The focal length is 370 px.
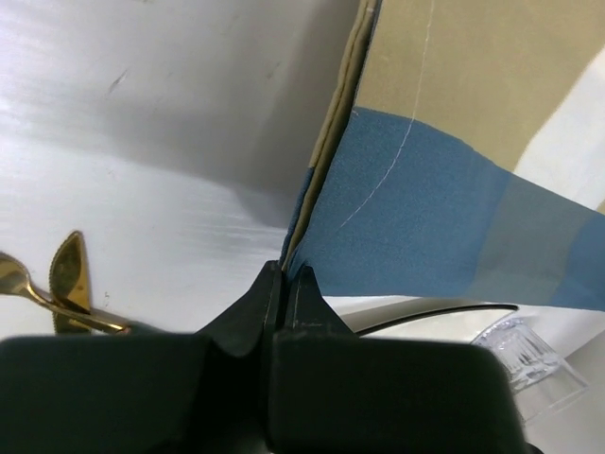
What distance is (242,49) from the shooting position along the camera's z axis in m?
0.121

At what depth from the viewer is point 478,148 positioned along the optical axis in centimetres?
18.9

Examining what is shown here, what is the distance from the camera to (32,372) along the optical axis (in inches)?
1.26

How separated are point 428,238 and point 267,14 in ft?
0.485

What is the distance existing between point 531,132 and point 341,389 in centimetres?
21.6

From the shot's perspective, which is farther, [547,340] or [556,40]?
[547,340]

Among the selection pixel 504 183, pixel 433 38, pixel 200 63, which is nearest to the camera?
pixel 200 63

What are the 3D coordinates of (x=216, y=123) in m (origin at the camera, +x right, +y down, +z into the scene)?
(-0.032, -0.039, 0.135)

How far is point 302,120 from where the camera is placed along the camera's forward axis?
0.145 m

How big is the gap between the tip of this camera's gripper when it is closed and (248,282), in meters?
0.061

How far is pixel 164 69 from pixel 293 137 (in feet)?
0.176

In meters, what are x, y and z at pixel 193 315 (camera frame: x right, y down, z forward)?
(-0.061, 0.047, 0.206)

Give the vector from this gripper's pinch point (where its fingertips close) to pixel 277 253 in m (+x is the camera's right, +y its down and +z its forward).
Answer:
(-0.007, -0.005, 0.047)

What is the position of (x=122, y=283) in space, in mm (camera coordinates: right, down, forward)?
(-84, 25, 172)

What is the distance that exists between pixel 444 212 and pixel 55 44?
7.33 inches

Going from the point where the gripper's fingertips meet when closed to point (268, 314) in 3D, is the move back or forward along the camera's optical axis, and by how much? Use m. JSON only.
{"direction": "back", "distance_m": 0.056}

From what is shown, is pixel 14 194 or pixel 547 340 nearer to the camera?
pixel 14 194

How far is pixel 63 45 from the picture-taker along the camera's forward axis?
0.104 metres

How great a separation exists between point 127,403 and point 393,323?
0.862 feet

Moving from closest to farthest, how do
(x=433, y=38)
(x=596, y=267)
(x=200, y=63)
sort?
1. (x=200, y=63)
2. (x=433, y=38)
3. (x=596, y=267)

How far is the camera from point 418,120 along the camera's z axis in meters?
0.162

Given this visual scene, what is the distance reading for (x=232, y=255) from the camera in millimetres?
186

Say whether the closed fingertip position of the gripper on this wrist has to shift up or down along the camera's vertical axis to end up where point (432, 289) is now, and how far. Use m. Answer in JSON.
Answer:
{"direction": "down", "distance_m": 0.023}

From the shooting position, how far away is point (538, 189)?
0.776 feet

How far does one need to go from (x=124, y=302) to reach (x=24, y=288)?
1.63 inches

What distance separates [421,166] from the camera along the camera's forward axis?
0.585 feet
